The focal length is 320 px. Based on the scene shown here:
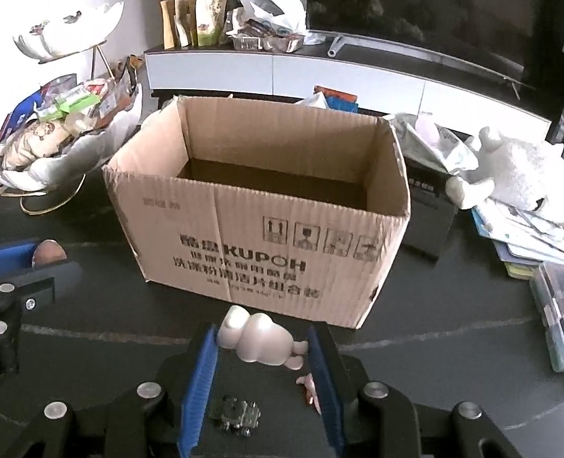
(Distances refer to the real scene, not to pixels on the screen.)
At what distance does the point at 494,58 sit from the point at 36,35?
5.715 ft

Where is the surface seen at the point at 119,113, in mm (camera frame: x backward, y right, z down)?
(-361, -211, -155)

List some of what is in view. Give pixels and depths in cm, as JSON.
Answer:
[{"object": "box", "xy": [266, 244], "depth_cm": 23.1}, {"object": "white figurine", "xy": [258, 342], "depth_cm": 10.9}, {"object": "small dark toy vehicle", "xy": [237, 416], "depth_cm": 20.7}, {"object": "white plush toy", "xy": [524, 176], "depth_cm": 35.8}]

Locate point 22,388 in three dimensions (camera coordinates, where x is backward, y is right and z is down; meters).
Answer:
(-0.215, -0.266, 0.162)

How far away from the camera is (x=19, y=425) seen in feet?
0.607

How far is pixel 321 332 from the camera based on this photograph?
0.357 feet

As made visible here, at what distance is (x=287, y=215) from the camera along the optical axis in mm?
206

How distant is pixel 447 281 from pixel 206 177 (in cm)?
31.6

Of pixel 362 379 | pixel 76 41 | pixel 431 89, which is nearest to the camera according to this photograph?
pixel 362 379

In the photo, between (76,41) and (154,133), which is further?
(76,41)

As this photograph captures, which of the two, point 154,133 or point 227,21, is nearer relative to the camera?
point 154,133

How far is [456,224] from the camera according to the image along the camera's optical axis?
414 millimetres

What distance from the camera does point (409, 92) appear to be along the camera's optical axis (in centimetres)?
117.3

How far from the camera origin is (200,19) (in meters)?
1.221

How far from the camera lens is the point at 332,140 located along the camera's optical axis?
31.0cm

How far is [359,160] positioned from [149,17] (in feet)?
11.163

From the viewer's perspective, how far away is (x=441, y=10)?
1.093 m

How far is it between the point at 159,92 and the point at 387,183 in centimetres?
155.3
